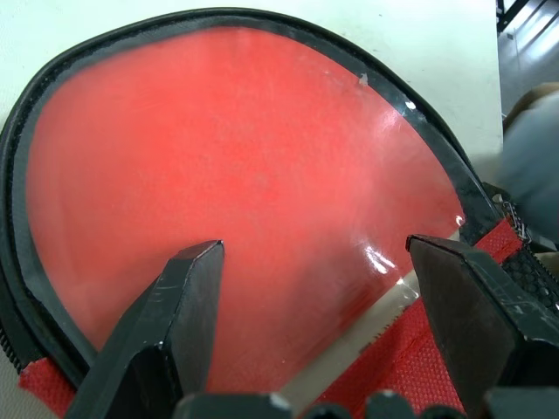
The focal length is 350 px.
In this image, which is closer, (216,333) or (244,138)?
(216,333)

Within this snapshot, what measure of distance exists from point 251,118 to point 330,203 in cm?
4.7

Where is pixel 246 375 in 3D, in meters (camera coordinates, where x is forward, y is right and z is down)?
(0.095, -0.009, 0.046)

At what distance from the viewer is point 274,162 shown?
131 millimetres

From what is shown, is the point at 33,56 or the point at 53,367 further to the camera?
the point at 33,56

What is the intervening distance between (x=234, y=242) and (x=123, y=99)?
0.068 meters

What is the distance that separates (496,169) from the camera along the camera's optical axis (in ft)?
0.633

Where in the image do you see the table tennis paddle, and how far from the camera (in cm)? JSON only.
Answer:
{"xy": [235, 191], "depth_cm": 12.2}

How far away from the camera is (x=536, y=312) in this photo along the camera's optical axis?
0.205 feet

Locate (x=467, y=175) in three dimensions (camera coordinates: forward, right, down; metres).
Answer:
(0.149, 0.081, -0.016)

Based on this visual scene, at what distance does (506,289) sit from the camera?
68 millimetres

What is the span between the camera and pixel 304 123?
0.144 metres

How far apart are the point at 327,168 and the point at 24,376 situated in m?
0.111

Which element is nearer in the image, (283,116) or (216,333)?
(216,333)

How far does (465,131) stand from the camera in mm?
200

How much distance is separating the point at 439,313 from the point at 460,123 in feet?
0.511

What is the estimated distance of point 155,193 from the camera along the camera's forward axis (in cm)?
11.3

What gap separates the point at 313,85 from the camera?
0.155 metres
